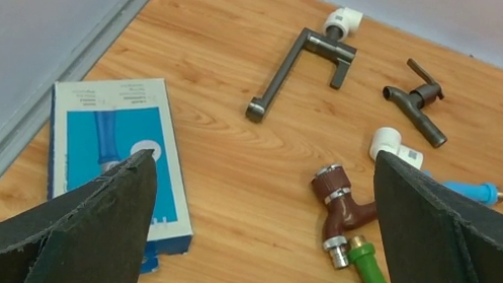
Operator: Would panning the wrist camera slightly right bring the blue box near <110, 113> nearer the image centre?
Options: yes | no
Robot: no
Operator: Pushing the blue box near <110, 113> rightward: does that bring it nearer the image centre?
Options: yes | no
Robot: yes
